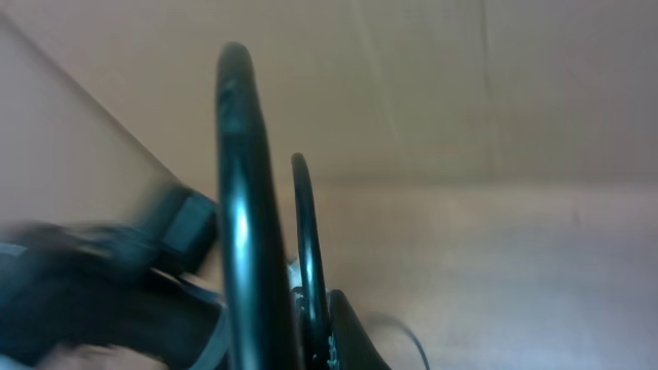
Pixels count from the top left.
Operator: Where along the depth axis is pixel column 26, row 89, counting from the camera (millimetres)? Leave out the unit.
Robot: 715
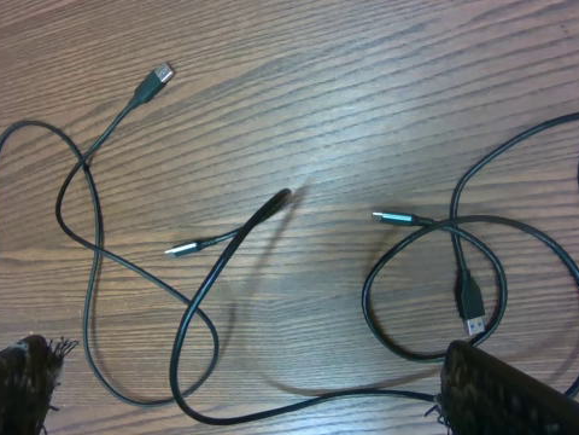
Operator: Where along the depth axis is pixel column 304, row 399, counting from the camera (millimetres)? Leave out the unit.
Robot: 332
